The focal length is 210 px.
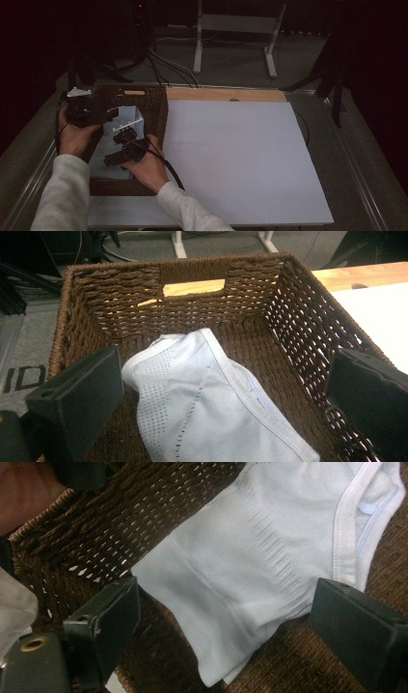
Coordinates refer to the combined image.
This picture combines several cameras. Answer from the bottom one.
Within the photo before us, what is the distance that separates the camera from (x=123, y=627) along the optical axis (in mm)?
79

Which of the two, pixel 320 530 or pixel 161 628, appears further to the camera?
pixel 161 628

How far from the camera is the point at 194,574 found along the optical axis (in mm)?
190

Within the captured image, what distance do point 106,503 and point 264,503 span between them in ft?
0.45

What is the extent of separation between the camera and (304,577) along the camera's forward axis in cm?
15.6

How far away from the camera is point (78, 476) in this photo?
104 mm

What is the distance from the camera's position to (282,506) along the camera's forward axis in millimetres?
168

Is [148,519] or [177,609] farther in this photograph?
[148,519]

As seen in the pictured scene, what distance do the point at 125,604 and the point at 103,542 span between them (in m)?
0.16

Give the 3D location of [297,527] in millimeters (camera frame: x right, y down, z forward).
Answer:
(72, -39, 158)

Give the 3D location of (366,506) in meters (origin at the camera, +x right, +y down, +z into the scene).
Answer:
(0.139, -0.061, 0.177)

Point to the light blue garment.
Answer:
(269, 553)

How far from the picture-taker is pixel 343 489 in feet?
0.57

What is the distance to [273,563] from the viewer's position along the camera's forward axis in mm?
160

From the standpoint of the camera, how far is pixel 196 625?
194 mm

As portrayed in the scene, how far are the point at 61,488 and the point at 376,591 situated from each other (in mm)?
247

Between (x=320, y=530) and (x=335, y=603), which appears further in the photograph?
(x=320, y=530)

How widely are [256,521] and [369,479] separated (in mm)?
104
